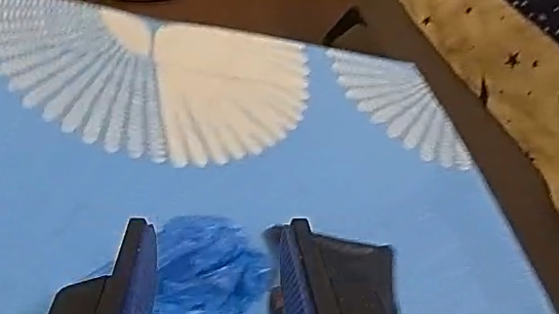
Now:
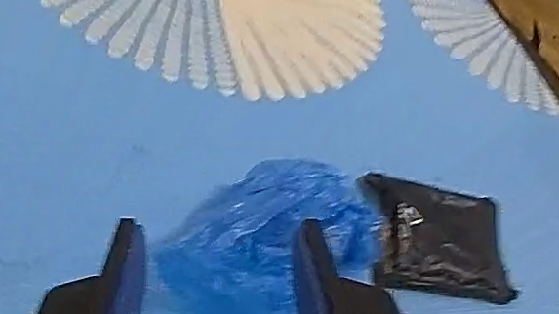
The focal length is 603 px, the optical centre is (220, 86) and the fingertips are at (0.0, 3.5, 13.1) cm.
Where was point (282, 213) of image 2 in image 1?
[182, 257]
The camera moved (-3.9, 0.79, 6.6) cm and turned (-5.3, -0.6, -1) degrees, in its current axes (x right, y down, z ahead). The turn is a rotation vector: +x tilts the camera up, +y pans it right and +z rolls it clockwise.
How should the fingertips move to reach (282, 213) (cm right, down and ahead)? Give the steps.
Match in image 1: (182, 257)
Lens distortion: small
Without the rotation = (182, 257) rotated by (5.3, 0.6, 1) degrees = (187, 197)
Disparity in x = 187 − 282 = -95 px
Pixels from centre = 187 − 220 = -33 px
Depth = (focal length × move right − pixels from centre × move ahead) / disparity = (603 × (-3.9) − (-33) × 6.6) / (-95) = (-2351.7 − (-217.8)) / (-95) = -2133.9 / (-95) = 22.5 cm
Right of the camera = (x − centre x) × depth / focal length = (282 − 220) × 22.5 / 603 = 2.3 cm
Down from the camera = (y − centre y) × depth / focal length = (213 − 86) × 22.5 / 603 = 4.7 cm
Offset = (right, down, depth) − fingertips = (2.3, 4.7, 22.5) − (0.0, 3.5, 13.1) = (2.3, 1.2, 9.4) cm
Between the fingers? no
